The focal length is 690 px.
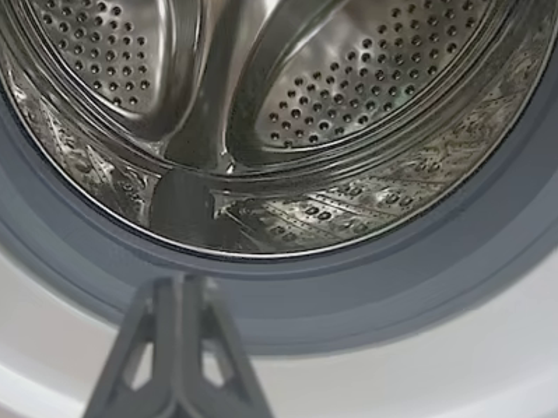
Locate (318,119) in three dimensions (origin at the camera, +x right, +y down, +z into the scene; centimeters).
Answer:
(3.8, -9.1, 73.6)

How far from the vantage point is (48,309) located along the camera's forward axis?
0.38 m

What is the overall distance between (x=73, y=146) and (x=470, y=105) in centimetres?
38.9

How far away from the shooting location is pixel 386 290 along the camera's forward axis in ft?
1.29

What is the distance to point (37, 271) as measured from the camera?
1.204 ft

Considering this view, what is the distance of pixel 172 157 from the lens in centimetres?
75.1

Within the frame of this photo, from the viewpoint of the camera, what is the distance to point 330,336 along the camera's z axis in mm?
392

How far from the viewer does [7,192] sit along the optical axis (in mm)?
346

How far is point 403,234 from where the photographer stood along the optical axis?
1.414ft

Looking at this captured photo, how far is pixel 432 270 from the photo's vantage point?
1.265 feet

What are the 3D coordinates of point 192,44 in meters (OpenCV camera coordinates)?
(-0.087, -0.161, 0.687)

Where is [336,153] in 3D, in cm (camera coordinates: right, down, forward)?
(5.8, -5.8, 74.9)

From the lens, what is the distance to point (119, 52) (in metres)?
0.70
